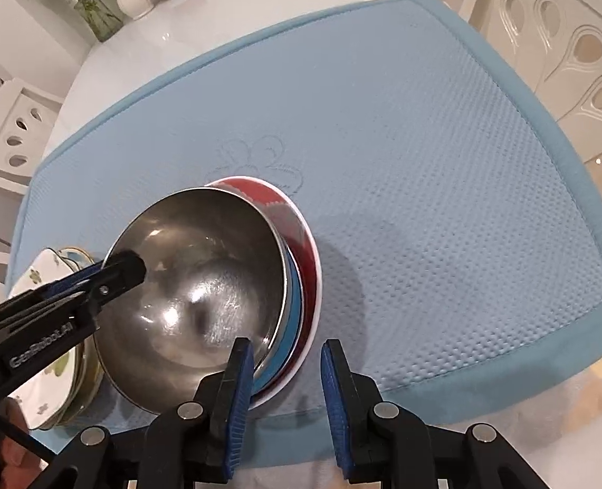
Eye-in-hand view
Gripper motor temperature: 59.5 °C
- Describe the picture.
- A black gripper reaches over a stack of nested bowls, with a shiny metal one on top, next to some patterned dishes on a blue-covered table.
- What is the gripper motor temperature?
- 59.5 °C
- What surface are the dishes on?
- They are on a light blue textured mat covering a table.
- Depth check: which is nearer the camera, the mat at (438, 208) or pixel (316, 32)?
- The mat at (438, 208), I think.
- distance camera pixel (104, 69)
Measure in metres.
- Maybe 0.574 m.
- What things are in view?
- In view are a metal bowl stacked with blue and red ones, patterned white dishes, a blue mat, white chairs, a glass container with greenery and a black gripper.
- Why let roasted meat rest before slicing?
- Resting helps the meat hold on to its juices when it is cut.
